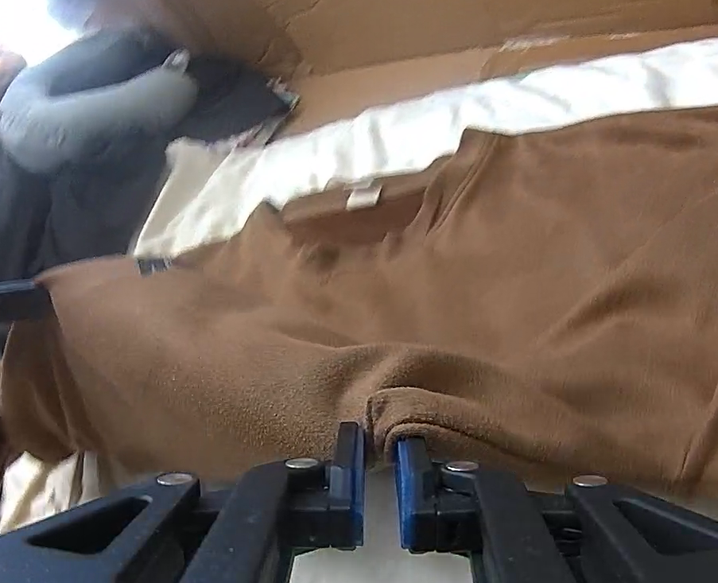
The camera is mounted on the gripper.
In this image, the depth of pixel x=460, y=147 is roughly 37.2 centimetres.
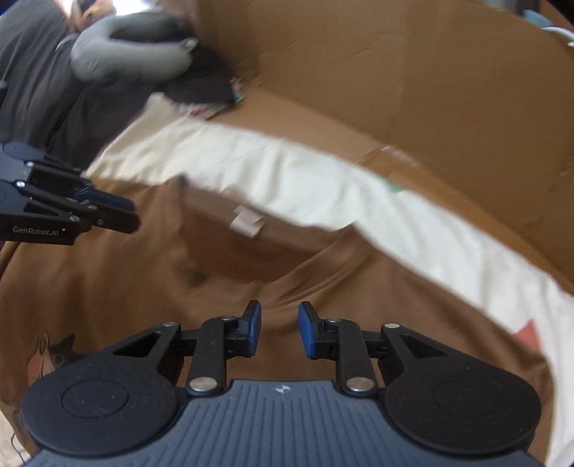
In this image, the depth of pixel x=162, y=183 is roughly 27.7 centimetres.
